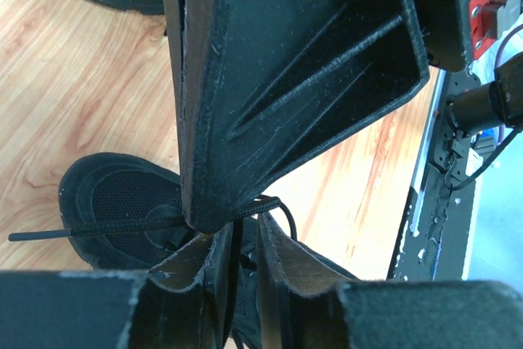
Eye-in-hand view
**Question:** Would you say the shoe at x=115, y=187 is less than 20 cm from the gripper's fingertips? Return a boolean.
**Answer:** true

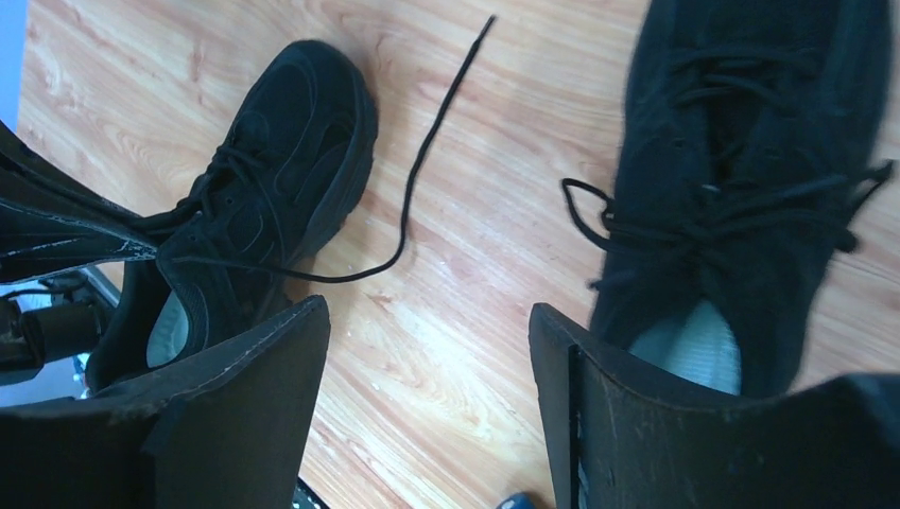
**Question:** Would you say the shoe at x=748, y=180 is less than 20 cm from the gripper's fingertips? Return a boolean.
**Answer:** true

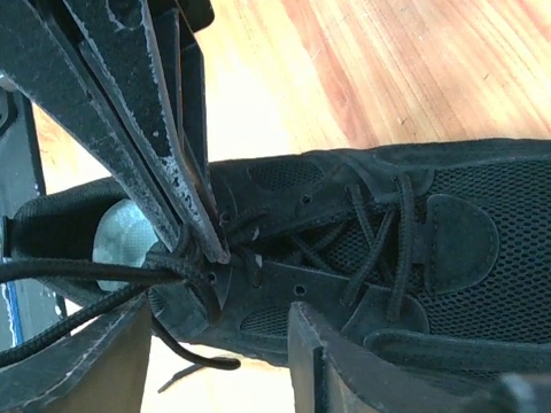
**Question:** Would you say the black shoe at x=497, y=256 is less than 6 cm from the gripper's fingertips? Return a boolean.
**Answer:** false

